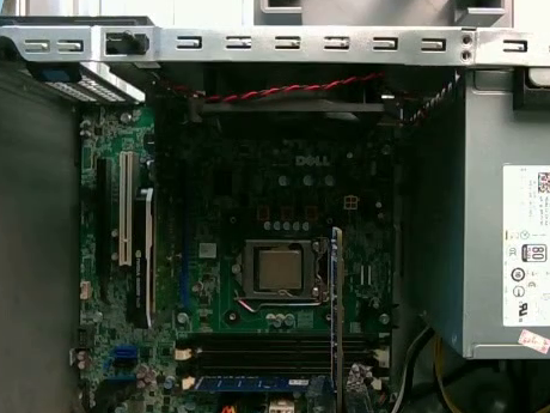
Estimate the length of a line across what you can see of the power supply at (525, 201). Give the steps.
True span ≈ 12.1 cm
Endpoints: (518, 357), (530, 106)
Apparent span = √((530 - 518)² + (357 - 106)²) = 251 px
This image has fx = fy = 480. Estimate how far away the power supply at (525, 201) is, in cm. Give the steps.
Distance from the camera = focal length × true span / apparent span = 480 × 12.1 / 251 = 23.1 cm
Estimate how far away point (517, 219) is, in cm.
22.8
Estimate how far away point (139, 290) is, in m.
0.298
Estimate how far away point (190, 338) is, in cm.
36.5
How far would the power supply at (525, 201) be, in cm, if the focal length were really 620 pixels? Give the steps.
Distance from the camera = focal length × true span / apparent span = 620 × 12.1 / 251 = 29.9 cm
